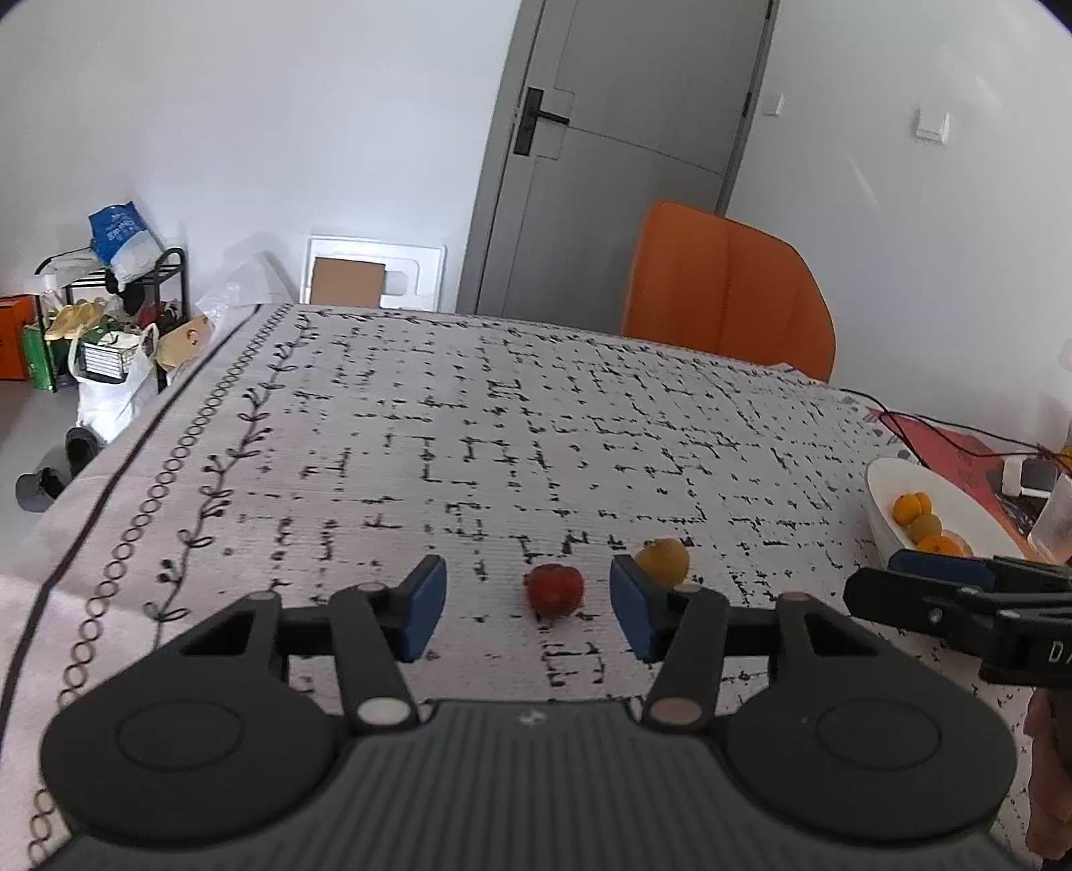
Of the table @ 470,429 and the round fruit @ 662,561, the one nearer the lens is the round fruit.
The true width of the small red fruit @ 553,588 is 2.4cm.
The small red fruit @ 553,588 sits 19.4cm from the camera.
